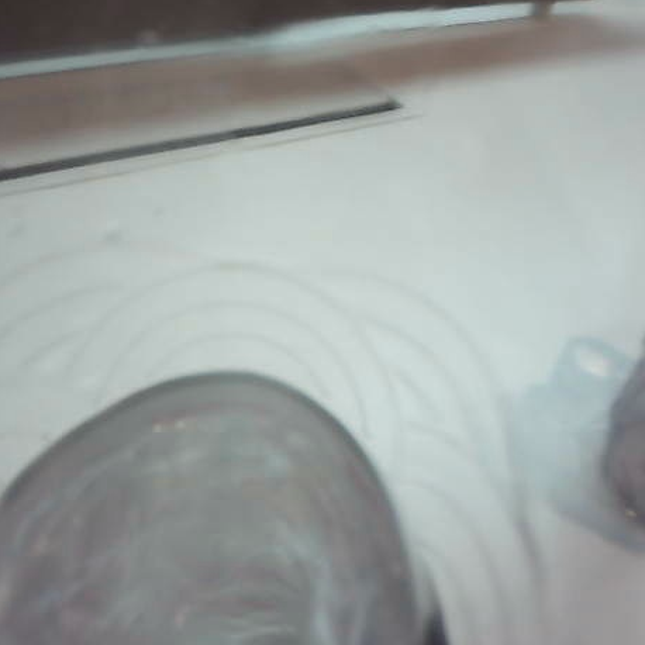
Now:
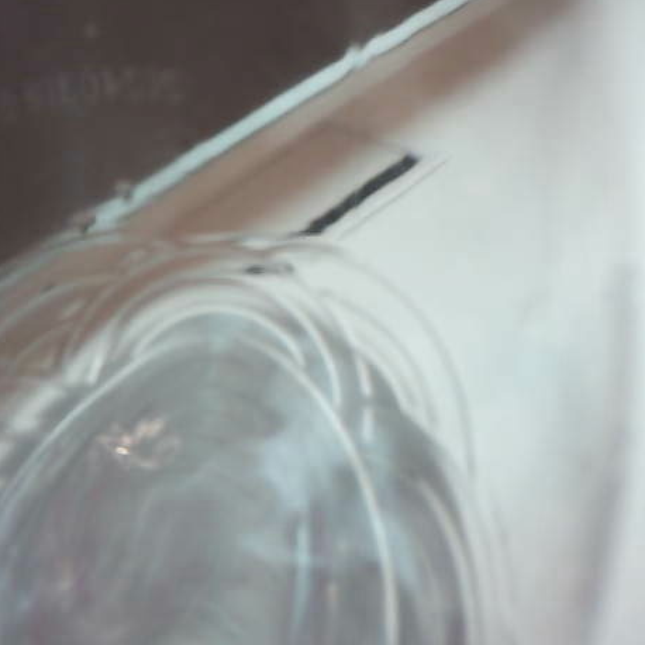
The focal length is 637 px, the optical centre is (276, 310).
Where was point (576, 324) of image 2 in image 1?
[486, 242]
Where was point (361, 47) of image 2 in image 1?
[380, 14]
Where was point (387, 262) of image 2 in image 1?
[353, 164]
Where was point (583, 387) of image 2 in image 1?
[477, 278]
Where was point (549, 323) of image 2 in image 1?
[466, 236]
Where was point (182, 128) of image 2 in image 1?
[210, 9]
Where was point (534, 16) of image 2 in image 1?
[525, 47]
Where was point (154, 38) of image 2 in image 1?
out of view
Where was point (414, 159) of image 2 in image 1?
[394, 106]
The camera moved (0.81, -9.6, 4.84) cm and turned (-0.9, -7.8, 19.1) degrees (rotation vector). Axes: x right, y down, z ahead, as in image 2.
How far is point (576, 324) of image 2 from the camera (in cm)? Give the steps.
Same point in image 1: (486, 242)
Lens distortion: small
Without the rotation = (486, 242) rotated by (0.9, 7.8, -19.1) degrees = (548, 145)
Disparity in y = 145 - 324 = -179 px
Pixels from centre = 145 - 310 = -165 px
Depth = (focal length · move down - pixels from centre · move ahead) / disparity = (637 · (-9.6) - (-165) · 4.84) / (-179) = (-6115.2 - (-798.6)) / (-179) = -5316.6 / (-179) = 29.7 cm
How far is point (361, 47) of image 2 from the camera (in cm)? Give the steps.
Same point in image 1: (380, 14)
Lens distortion: small
Without the rotation = (380, 14) rotated by (0.9, 7.8, -19.1) degrees = (362, -37)
Disparity in y = -37 - 47 = -84 px
Pixels from centre = -37 - 310 = -347 px
Depth = (focal length · move down - pixels from centre · move ahead) / disparity = (637 · (-9.6) - (-347) · 4.84) / (-84) = (-6115.2 - (-1679.48)) / (-84) = -4435.72 / (-84) = 52.8 cm
